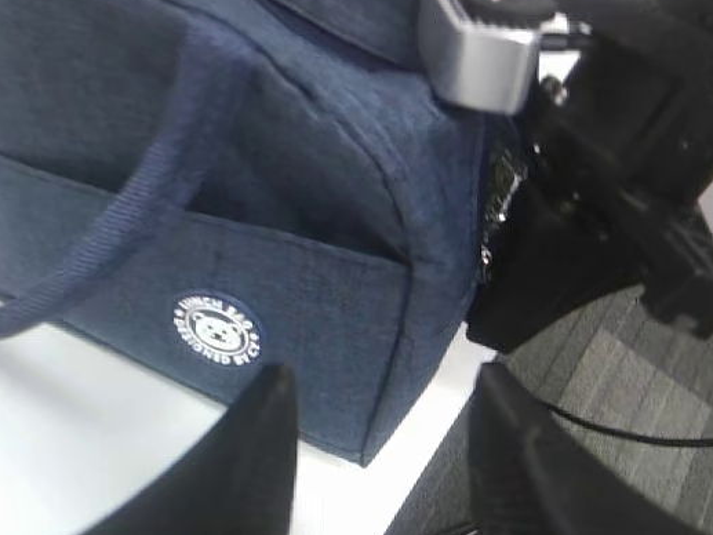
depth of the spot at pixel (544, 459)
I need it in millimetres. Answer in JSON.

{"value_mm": 88}

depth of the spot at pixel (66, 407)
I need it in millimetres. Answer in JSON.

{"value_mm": 311}

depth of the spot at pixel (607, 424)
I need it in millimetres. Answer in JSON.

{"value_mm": 1226}

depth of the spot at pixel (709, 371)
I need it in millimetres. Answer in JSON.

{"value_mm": 1336}

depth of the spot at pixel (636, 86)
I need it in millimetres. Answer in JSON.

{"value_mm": 174}

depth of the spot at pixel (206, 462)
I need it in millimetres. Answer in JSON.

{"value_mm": 87}

